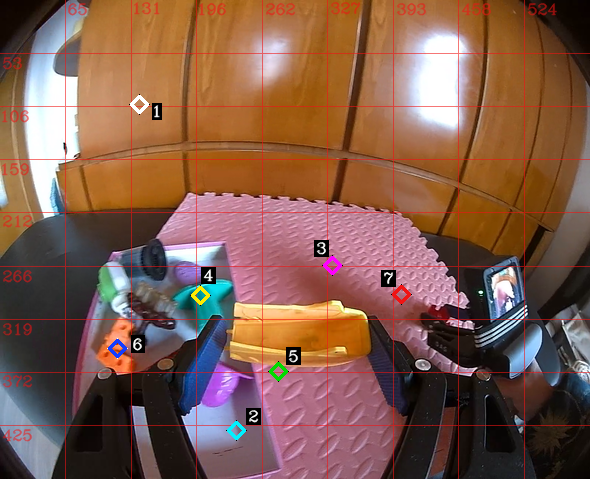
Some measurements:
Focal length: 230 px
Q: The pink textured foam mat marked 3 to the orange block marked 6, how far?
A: About 322 mm
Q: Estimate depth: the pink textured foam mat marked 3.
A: About 362 mm
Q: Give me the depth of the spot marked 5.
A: About 212 mm
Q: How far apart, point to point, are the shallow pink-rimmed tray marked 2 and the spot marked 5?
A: About 77 mm
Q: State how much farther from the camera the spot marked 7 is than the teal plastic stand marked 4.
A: About 100 mm
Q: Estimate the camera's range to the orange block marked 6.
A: About 166 mm
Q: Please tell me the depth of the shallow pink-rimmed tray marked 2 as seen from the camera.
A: About 153 mm
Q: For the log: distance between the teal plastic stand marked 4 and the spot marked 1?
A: About 499 mm
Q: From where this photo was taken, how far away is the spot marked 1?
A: About 352 mm
